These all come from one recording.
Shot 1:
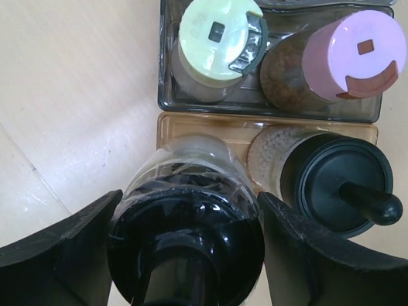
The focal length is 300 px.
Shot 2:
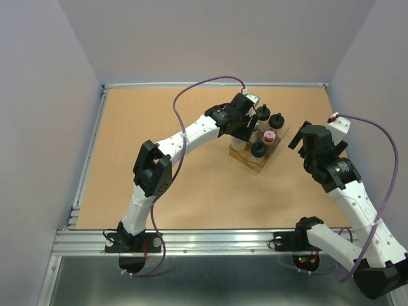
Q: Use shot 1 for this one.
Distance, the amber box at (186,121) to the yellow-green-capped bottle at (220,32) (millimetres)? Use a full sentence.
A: A string stretched from the amber box at (186,121) to the yellow-green-capped bottle at (220,32) would measure 71mm.
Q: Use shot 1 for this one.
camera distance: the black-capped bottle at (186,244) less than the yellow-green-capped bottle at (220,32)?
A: Yes
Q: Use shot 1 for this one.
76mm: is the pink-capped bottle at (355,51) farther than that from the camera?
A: Yes
